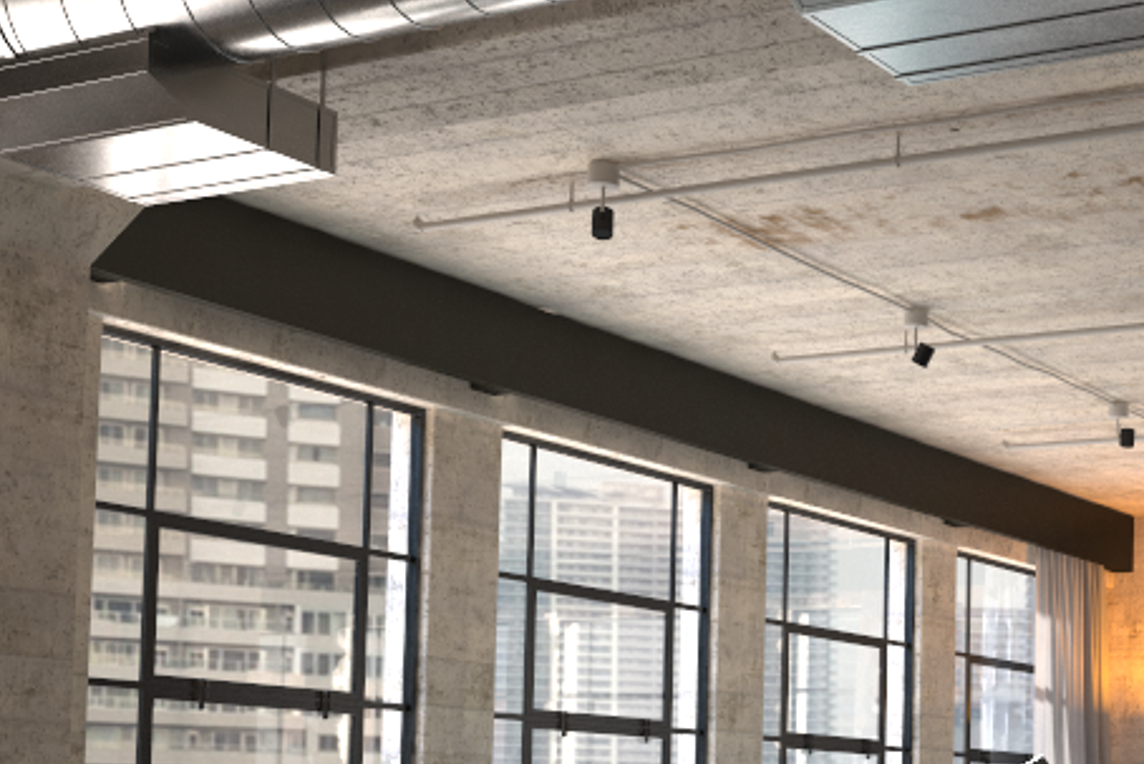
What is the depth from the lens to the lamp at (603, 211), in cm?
761.1
